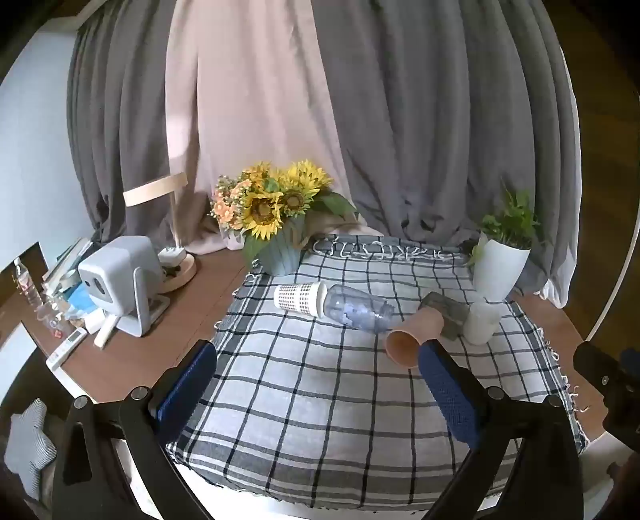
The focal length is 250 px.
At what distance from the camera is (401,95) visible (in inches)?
17.10

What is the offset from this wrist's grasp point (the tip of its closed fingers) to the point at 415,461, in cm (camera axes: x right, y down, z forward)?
(12.6, 21.0, 9.6)

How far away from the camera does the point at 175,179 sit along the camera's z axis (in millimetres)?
464

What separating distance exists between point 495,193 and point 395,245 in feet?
1.071

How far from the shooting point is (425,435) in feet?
0.844

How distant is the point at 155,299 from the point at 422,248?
72.9 cm

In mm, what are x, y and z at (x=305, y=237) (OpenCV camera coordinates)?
(-29, -80, 587)

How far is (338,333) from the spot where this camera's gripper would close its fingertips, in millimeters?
320

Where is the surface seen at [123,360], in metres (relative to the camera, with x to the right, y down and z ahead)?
(-0.395, 0.181, 0.360)

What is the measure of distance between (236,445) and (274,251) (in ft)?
1.364

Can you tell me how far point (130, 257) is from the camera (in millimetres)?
376

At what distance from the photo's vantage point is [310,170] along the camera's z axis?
1.723 ft

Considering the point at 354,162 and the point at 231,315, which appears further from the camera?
the point at 354,162

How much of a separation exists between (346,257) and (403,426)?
0.475 metres

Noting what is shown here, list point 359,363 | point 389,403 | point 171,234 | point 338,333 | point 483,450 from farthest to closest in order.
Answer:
1. point 171,234
2. point 338,333
3. point 359,363
4. point 389,403
5. point 483,450

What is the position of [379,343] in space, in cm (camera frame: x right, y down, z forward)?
(11.2, 12.9, 41.3)

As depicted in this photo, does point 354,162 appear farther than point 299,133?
Yes

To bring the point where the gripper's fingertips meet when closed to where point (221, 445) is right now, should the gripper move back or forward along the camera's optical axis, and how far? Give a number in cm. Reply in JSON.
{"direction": "forward", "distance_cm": 12.2}

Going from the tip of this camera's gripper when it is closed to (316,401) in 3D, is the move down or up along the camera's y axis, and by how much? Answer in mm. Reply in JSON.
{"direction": "down", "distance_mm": 154}

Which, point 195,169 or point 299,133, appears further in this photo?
point 195,169

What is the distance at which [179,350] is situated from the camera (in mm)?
403

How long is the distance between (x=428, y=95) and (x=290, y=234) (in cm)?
49.1

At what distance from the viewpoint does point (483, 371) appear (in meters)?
0.331

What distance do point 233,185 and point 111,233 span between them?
70.5cm

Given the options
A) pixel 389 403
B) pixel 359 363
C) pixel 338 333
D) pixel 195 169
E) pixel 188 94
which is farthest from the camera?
pixel 195 169

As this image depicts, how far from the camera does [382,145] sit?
1.672 feet

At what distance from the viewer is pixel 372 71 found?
401 mm
